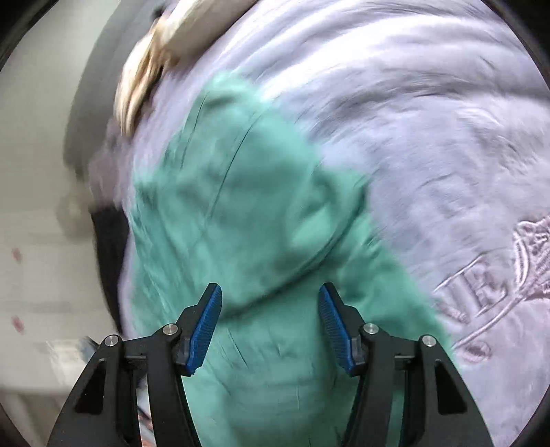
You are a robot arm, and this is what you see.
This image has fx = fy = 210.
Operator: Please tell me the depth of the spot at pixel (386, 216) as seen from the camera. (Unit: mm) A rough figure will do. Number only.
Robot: 101
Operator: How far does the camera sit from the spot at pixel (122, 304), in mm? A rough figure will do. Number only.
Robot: 502
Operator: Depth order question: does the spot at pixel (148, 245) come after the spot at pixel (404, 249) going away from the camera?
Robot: yep
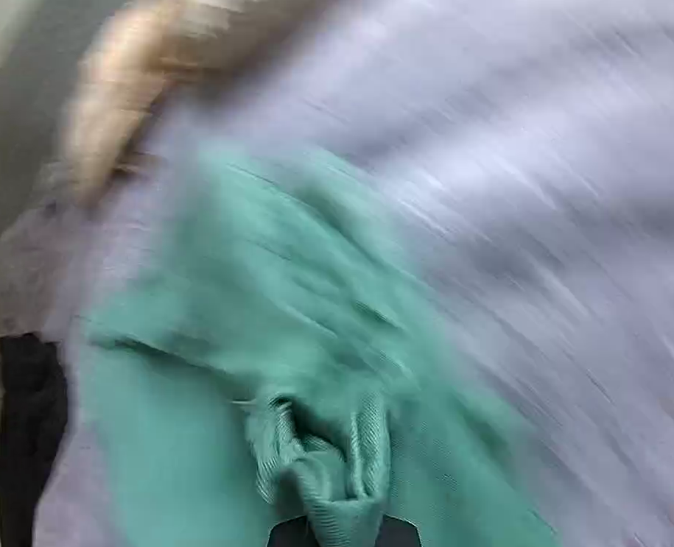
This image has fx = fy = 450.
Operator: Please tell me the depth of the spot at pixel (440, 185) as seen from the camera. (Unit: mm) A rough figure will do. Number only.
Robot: 180
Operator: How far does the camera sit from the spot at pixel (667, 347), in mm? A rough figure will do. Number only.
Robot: 101
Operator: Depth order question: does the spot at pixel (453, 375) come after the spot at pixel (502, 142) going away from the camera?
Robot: nope
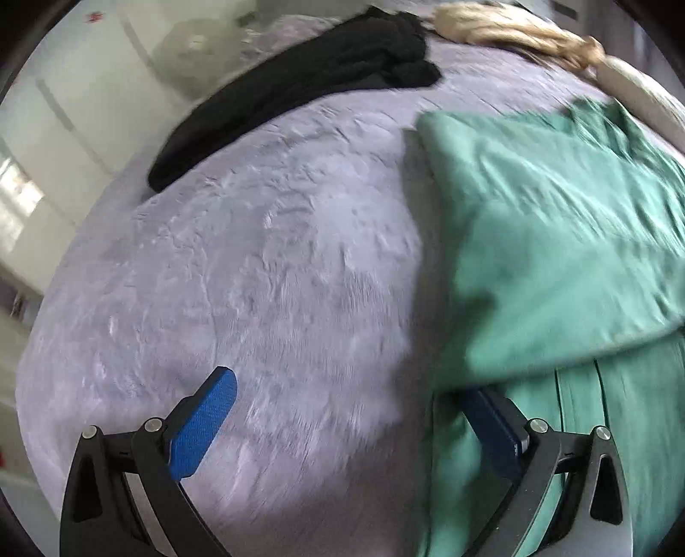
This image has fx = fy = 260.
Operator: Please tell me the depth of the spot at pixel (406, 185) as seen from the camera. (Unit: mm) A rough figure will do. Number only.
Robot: 138
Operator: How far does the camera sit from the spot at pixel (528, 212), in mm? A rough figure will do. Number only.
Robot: 104
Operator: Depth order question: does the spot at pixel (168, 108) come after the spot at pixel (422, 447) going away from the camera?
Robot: yep
